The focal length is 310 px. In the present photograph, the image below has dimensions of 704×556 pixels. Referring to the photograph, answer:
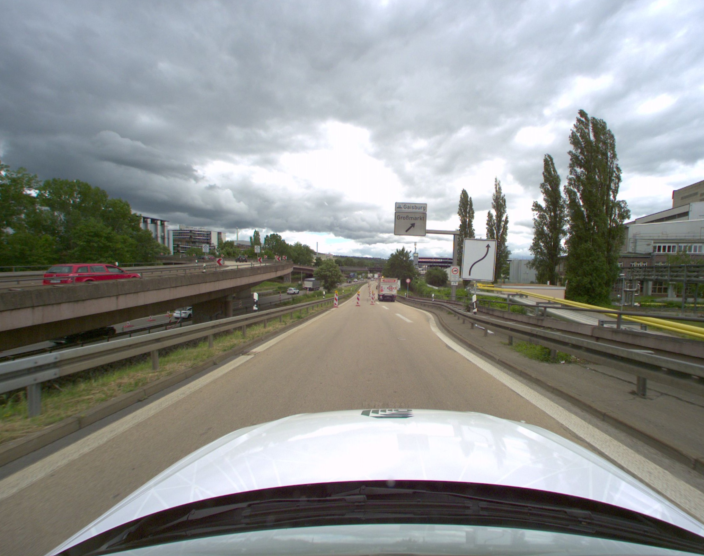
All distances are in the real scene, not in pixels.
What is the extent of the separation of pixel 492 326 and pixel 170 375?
290 inches

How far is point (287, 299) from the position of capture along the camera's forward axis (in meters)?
64.6

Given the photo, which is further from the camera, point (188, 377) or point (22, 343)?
point (22, 343)

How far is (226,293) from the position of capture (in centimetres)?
3168

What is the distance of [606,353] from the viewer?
13.3 ft

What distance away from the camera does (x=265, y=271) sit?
2992 centimetres

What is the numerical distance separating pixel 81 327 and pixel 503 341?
2010 cm

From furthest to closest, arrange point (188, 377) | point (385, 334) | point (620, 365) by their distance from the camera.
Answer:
point (385, 334) → point (188, 377) → point (620, 365)

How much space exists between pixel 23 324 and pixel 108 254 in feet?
181

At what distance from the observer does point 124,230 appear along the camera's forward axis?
239ft

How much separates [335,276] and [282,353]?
61.5m

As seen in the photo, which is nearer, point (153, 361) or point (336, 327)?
point (153, 361)

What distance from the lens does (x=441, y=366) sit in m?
6.20

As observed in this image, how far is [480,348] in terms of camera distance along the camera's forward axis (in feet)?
24.7

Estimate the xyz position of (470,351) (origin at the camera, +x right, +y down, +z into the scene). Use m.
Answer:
(3.09, 1.87, 7.69)

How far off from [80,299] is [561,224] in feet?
212

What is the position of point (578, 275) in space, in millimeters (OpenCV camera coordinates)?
(39677, -447, 50689)

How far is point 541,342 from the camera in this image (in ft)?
18.3

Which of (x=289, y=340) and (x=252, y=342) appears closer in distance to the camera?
(x=252, y=342)

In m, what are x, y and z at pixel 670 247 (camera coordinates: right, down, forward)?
(78.49, -7.52, 69.46)

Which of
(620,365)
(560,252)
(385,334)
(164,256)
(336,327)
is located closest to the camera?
(620,365)

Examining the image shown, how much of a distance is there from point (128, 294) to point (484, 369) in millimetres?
15633

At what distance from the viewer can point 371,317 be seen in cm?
1826
